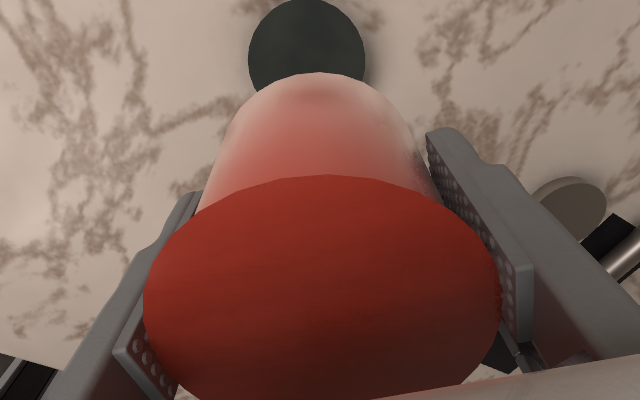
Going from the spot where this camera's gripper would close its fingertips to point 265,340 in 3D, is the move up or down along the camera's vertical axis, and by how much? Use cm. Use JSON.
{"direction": "down", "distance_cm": 3.9}

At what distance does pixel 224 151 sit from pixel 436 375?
0.272 ft

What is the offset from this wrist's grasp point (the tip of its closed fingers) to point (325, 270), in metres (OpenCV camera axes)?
(0.002, 0.021, -0.067)

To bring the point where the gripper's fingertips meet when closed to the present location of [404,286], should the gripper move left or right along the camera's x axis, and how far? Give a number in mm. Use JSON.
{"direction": "right", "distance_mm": 18}

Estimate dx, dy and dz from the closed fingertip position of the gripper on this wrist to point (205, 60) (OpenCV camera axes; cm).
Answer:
(-9.3, -10.8, 17.2)

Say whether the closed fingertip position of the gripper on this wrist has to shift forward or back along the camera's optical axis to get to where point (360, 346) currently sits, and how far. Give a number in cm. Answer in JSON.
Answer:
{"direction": "back", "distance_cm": 5.5}

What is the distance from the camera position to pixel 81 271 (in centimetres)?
42.1

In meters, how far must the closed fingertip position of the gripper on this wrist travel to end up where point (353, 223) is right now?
0.074

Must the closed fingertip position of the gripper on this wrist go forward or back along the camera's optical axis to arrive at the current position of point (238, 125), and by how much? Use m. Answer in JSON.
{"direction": "back", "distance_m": 0.021}

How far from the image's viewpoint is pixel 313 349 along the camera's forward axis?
3.59 inches

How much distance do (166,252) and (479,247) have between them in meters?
0.062

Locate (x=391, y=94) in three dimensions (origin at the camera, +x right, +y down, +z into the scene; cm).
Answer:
(6.2, -9.2, 33.8)

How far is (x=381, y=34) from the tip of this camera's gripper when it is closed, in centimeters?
21.6

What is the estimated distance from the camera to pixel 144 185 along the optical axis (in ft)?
1.223

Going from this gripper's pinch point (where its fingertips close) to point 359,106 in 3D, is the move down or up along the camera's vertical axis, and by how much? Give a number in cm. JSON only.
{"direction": "up", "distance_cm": 2.1}

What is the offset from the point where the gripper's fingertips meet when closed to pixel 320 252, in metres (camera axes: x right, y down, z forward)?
(0.001, 0.017, -0.069)

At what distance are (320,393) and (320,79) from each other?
0.097m

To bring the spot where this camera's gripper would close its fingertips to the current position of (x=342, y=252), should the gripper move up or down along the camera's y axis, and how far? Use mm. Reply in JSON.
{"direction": "down", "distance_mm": 17}

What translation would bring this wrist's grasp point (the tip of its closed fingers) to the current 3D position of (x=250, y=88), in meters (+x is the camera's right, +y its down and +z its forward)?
(-0.059, -0.088, 0.185)

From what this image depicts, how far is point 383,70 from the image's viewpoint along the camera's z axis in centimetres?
32.8
